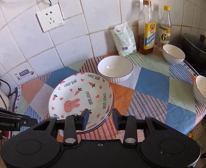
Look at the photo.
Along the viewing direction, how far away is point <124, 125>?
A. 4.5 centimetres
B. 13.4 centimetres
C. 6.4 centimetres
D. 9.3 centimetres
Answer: D
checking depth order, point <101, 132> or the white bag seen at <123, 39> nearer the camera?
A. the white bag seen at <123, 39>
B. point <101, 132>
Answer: B
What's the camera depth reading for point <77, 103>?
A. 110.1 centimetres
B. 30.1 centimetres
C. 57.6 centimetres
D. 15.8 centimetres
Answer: B
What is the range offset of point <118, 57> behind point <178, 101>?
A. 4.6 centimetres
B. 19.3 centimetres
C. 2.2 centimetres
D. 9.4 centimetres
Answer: D
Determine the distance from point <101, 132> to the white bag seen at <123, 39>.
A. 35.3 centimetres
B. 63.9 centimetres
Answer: A
